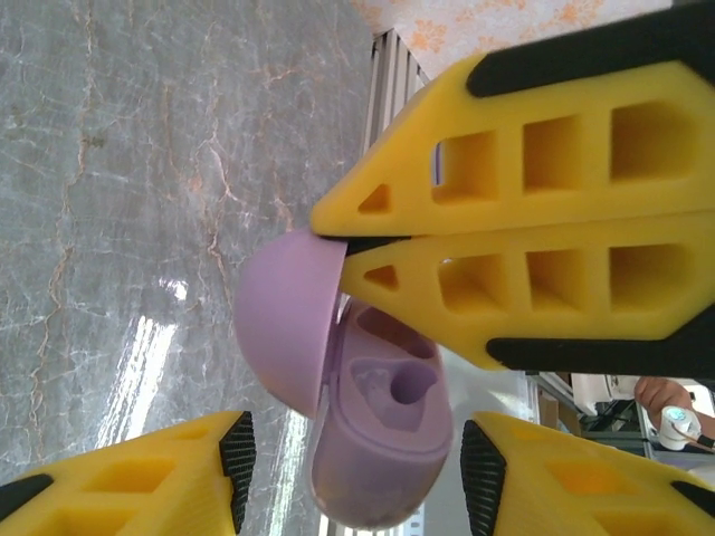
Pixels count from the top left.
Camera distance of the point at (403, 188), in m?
The depth is 0.070 meters.

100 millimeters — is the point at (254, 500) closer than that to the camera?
no

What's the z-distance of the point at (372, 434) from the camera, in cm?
Around 6.2 centimeters.

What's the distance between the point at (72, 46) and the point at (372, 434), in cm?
Roughly 28.2 centimeters.

